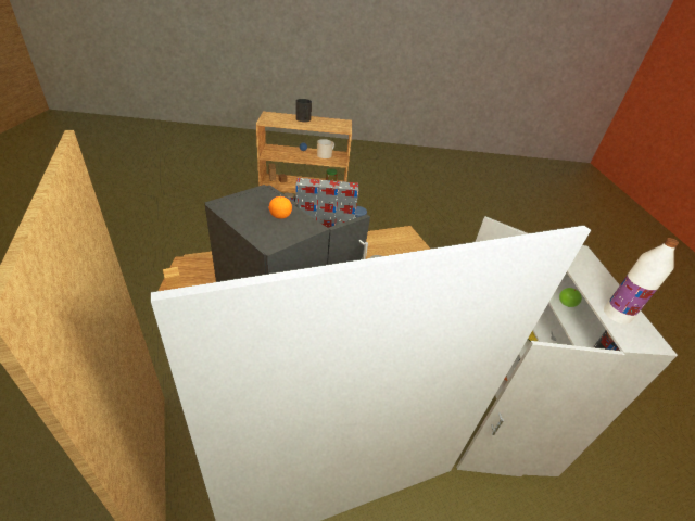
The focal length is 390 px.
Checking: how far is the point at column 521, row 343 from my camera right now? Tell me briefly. The z-distance from the camera to the point at column 521, row 343 is 45.9in.
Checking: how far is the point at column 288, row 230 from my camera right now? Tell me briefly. The z-distance from the camera to the point at column 288, row 230 is 40.8in.
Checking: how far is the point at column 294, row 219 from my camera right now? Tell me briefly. The z-distance from the camera to the point at column 294, row 219 is 42.5in.
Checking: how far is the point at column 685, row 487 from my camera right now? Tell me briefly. The z-distance from the camera to the point at column 685, row 487 is 68.7in.
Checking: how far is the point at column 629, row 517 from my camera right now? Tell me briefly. The z-distance from the camera to the point at column 629, row 517 is 63.9in.
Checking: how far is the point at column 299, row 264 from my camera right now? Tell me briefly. The z-distance from the camera to the point at column 299, row 264 is 41.1in.
